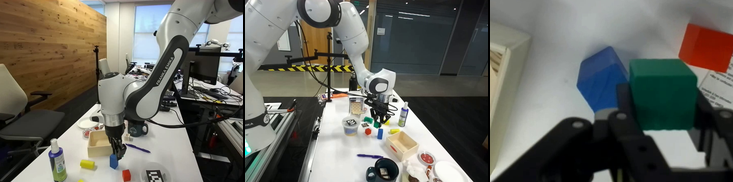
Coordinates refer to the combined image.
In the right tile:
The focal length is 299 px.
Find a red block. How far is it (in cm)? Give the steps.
Location: (709, 48)
Opposite edges: (681, 41), (732, 55)
Apparent size = √((732 − 681)² + (55 − 41)²) = 53 px
True size ≈ 3.9 cm
Distance from the camera = focal length × true size ÷ apparent size = 299 × 3.9 ÷ 53 = 22.0 cm
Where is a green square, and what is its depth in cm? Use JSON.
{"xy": [665, 100], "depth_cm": 14.2}
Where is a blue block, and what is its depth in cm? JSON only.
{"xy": [601, 80], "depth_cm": 18.8}
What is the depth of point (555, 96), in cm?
25.3
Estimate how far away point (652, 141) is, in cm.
10.2
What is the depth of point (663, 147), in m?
0.267
